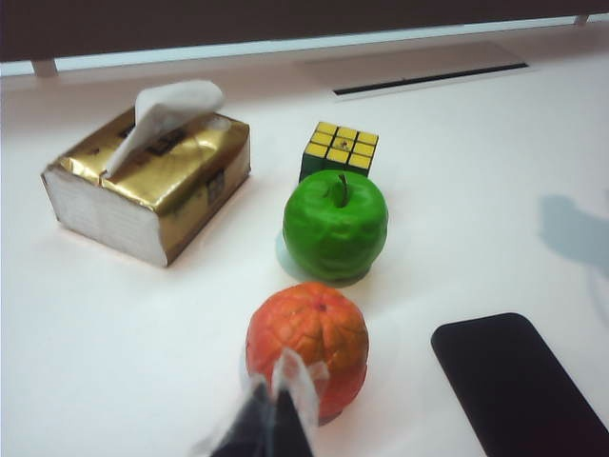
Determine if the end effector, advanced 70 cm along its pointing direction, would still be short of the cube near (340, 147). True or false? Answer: False.
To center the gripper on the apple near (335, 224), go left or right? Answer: Right.
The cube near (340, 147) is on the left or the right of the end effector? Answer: Right.
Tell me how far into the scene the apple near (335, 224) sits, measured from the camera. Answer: Approximately 28.9 cm.
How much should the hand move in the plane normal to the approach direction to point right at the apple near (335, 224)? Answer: Right: 2.3 cm, down: 5.8 cm.
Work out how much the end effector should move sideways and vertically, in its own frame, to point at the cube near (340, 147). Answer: Right: 3.0 cm, down: 3.8 cm.
